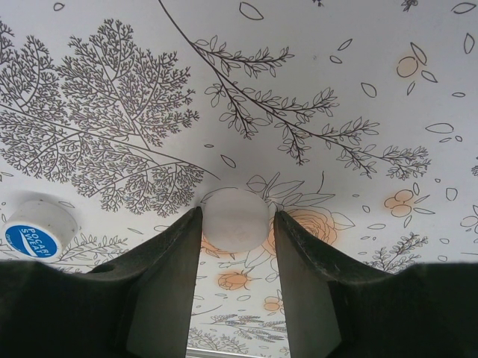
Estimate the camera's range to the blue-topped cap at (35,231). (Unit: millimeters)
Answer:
About 141 mm
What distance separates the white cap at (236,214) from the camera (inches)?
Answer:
About 5.4 in
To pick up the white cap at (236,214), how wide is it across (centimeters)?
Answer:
About 3.2 cm
